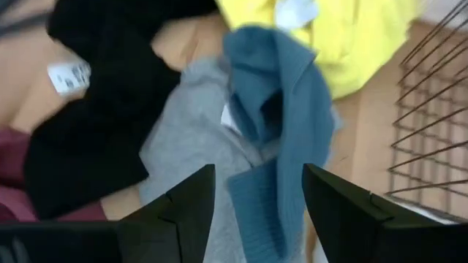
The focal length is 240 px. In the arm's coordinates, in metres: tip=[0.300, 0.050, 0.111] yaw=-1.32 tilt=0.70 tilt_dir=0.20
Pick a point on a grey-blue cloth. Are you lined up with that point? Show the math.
Grey-blue cloth: pixel (272, 101)
Where the gripper would land if it went straight down: (241, 192)
Error right in the image ≈ 0.023 m
Error up in the image ≈ 0.071 m
Image right, in the arm's axes = (cos(yaw), sin(yaw)) = (cos(-1.32), sin(-1.32)) = (0.248, -0.969)
Image up, in the arm's axes = (-sin(yaw), cos(yaw)) = (0.969, 0.248)
Move = error right × image right + error up × image up = 0.023 × (0.248, -0.969) + 0.071 × (0.969, 0.248) = (0.075, -0.005) m
Goal = tip + move = (0.300, 0.050) + (0.075, -0.005) = (0.375, 0.045) m
Distance to move = √(0.075² + (-0.005)²) = 0.075 m
Lined up (within 0.02 m)? 0.075 ≥ 0.02, so no
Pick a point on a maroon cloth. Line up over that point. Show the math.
Maroon cloth: pixel (17, 210)
Where the gripper would land if it went straight down: (241, 192)
Error right in the image ≈ -0.153 m
Error up in the image ≈ -0.017 m
Image right, in the arm's axes = (cos(yaw), sin(yaw)) = (cos(-1.32), sin(-1.32)) = (0.248, -0.969)
Image up, in the arm's axes = (-sin(yaw), cos(yaw)) = (0.969, 0.248)
Move = error right × image right + error up × image up = -0.153 × (0.248, -0.969) + (-0.017) × (0.969, 0.248) = (-0.054, 0.144) m
Goal = tip + move = (0.300, 0.050) + (-0.054, 0.144) = (0.246, 0.194) m
Distance to move = √((-0.054)² + 0.144²) = 0.154 m
Lined up before moving (within 0.02 m)? 0.154 ≥ 0.02, so no
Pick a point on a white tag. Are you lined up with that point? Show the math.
White tag: pixel (69, 74)
Where the gripper would land if it went straight down: (241, 192)
Error right in the image ≈ -0.174 m
Error up in the image ≈ 0.115 m
Image right, in the arm's axes = (cos(yaw), sin(yaw)) = (cos(-1.32), sin(-1.32)) = (0.248, -0.969)
Image up, in the arm's axes = (-sin(yaw), cos(yaw)) = (0.969, 0.248)
Move = error right × image right + error up × image up = -0.174 × (0.248, -0.969) + 0.115 × (0.969, 0.248) = (0.068, 0.197) m
Goal = tip + move = (0.300, 0.050) + (0.068, 0.197) = (0.368, 0.247) m
Distance to move = √(0.068² + 0.197²) = 0.208 m
Lined up (within 0.02 m)? 0.208 ≥ 0.02, so no
